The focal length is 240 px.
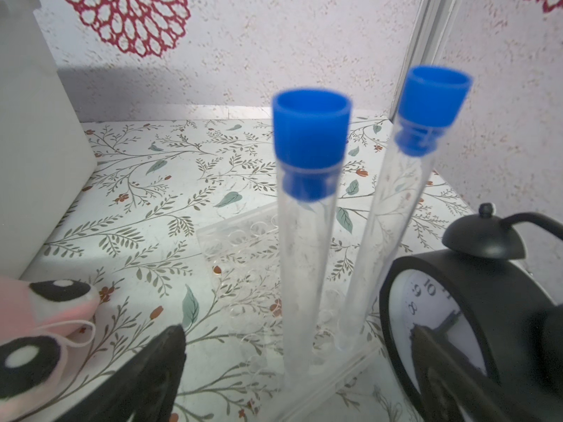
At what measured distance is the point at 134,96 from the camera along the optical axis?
0.43 meters

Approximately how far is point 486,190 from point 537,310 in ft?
0.93

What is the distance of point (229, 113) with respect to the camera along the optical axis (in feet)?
1.50

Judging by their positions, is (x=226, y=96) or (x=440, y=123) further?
(x=226, y=96)

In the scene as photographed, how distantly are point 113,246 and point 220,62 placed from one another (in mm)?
323

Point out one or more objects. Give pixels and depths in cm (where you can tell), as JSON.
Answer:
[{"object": "soft pink plush doll", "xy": [18, 329], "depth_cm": 13.3}, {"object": "clear plastic rack", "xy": [242, 237]}, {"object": "round black alarm clock", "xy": [476, 292], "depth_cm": 9.9}]

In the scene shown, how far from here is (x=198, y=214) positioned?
0.26 metres

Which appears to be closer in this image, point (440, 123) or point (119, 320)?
point (440, 123)

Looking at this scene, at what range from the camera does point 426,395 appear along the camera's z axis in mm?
82

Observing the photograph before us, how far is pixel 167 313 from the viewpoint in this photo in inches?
7.35

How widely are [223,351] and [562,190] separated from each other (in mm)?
351

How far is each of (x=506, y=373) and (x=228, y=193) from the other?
257mm

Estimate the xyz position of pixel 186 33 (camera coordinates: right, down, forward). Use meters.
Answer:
(-0.148, -0.263, 0.378)

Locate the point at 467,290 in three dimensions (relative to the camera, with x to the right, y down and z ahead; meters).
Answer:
(0.084, 0.033, 0.100)

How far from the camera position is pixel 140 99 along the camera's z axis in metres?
0.43

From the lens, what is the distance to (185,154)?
1.108 ft

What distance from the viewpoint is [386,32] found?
0.39 metres

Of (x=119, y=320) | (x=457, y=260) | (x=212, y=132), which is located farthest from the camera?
(x=212, y=132)
